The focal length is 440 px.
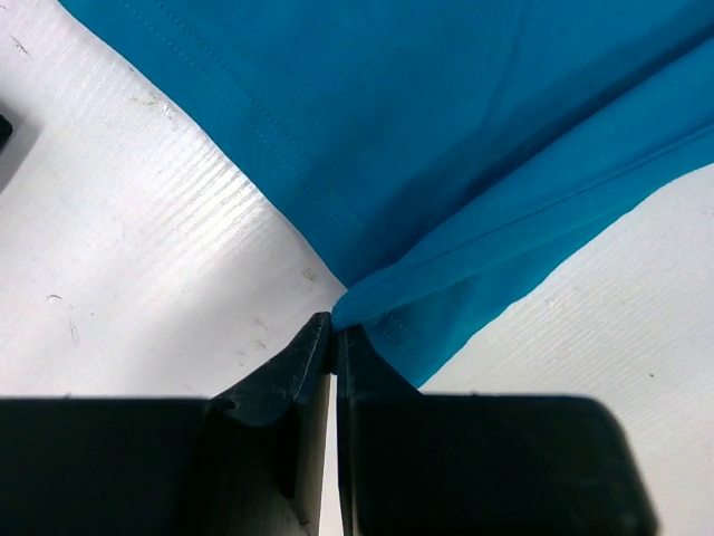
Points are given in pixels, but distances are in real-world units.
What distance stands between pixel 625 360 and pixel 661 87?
0.356 ft

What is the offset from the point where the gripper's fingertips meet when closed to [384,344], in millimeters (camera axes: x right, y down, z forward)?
(18, 9, 17)

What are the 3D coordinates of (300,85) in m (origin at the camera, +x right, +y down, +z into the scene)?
(-0.017, -0.063, 0.145)

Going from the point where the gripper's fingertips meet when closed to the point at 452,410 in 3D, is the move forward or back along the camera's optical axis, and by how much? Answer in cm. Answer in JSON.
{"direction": "back", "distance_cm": 11.6}

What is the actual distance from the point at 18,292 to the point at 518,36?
208mm

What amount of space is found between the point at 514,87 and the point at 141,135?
0.13 meters

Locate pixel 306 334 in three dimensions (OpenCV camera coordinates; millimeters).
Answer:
(-13, 16, 120)

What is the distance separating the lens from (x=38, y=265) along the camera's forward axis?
0.17m

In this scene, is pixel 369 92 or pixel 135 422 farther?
pixel 369 92

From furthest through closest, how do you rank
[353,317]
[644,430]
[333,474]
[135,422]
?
1. [644,430]
2. [353,317]
3. [333,474]
4. [135,422]

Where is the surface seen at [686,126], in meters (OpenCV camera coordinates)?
(0.111, -0.049, 0.143)

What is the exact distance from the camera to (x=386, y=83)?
144mm

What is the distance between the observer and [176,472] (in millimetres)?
31

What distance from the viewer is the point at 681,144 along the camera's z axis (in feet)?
0.47

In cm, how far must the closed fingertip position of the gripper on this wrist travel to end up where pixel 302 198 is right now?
4.7

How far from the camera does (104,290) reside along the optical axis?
0.17 metres

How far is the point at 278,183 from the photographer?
156mm

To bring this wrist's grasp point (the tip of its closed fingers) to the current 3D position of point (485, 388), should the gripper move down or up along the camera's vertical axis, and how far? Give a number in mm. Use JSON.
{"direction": "down", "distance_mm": 32}

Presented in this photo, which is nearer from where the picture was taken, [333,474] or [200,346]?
[333,474]

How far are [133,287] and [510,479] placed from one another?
0.568ft

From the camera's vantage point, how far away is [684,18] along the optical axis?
136mm

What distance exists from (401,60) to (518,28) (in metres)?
0.04

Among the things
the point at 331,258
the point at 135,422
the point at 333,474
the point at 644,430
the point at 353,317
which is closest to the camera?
the point at 135,422

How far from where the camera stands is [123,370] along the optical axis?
0.611 feet

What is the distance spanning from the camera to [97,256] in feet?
0.55

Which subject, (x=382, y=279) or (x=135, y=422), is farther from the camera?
(x=382, y=279)

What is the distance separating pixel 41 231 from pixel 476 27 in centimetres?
17.2
